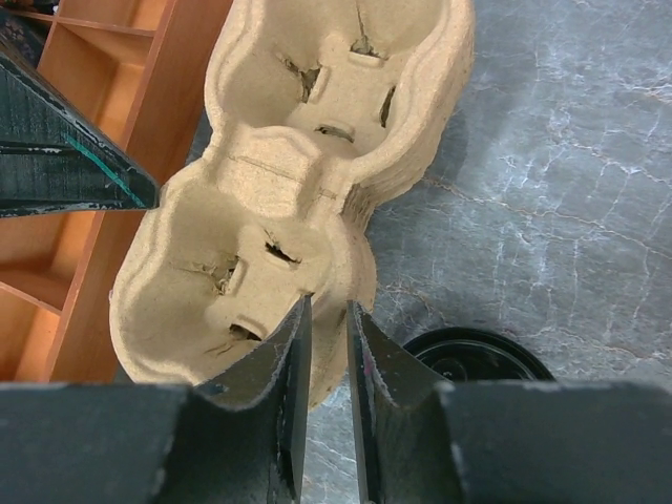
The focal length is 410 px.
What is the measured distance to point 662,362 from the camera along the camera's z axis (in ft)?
0.615

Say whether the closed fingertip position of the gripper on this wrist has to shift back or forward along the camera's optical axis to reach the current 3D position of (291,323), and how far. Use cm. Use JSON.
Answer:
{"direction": "back", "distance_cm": 2.9}

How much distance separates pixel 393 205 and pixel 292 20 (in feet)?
0.349

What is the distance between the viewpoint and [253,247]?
21.2 cm

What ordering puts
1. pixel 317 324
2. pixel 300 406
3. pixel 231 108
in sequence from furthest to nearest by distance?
pixel 231 108 > pixel 317 324 > pixel 300 406

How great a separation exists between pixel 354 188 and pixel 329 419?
5.29 inches

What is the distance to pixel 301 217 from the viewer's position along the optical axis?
0.166 m

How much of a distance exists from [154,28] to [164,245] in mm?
198

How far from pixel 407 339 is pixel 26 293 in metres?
0.224

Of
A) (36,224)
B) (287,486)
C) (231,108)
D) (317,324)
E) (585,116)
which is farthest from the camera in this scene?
(36,224)

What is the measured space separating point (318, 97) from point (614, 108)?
150 millimetres

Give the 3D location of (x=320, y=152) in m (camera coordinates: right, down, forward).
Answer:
(-0.005, -0.040, 0.165)

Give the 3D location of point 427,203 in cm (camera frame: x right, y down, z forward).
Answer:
(5.2, -2.7, 22.6)

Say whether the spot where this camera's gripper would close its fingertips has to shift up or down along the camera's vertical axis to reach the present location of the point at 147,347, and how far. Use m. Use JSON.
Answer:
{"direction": "down", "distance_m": 0.022}

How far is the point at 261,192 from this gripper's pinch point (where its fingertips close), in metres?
0.057

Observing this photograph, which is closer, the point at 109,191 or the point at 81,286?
the point at 109,191

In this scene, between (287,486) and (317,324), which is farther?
(317,324)

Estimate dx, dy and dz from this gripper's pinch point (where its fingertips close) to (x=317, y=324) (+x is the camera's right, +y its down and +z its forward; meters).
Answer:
(-0.004, 0.006, 0.006)

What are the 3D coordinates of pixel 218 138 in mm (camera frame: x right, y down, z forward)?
(-50, -50, 178)

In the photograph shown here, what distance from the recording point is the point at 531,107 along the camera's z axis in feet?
0.711

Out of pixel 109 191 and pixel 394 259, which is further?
pixel 394 259

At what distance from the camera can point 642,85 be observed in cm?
20.3

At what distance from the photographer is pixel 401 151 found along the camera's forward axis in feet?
0.515

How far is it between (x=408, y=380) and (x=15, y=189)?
159 millimetres

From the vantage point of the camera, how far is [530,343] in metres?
0.204

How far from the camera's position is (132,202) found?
0.176m

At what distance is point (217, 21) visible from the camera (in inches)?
10.46
